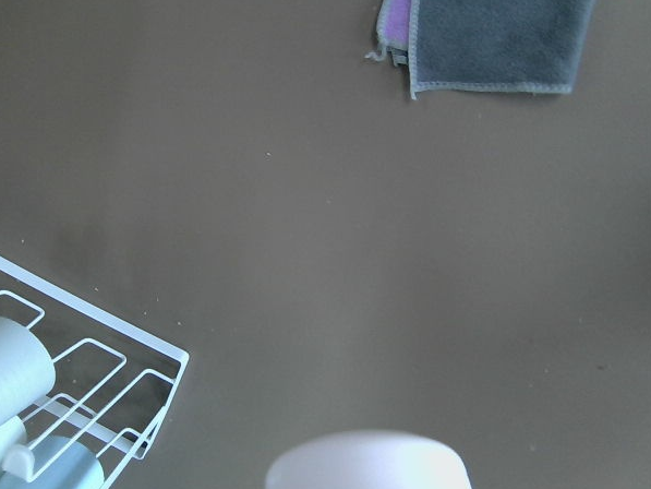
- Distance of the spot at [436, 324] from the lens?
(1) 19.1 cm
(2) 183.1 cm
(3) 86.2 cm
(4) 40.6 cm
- (4) 40.6 cm
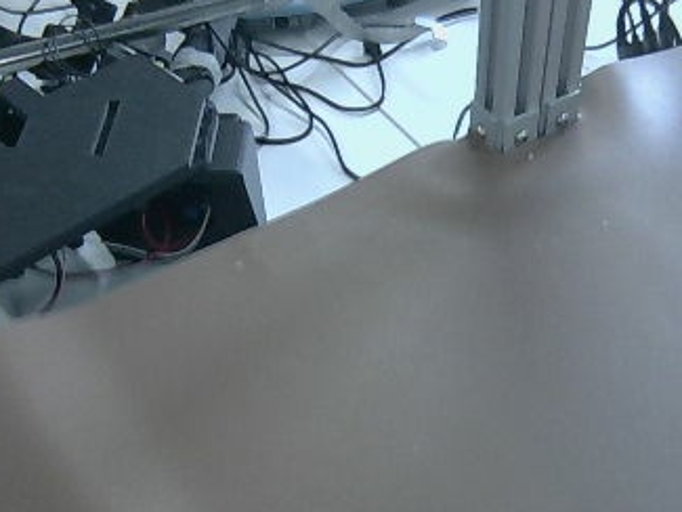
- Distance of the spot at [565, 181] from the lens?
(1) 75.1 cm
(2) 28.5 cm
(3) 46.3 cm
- (1) 75.1 cm
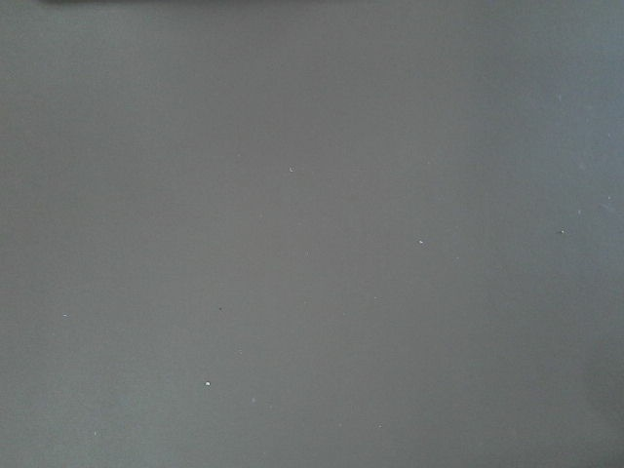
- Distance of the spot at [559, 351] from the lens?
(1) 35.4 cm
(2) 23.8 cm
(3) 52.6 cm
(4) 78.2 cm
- (1) 35.4 cm
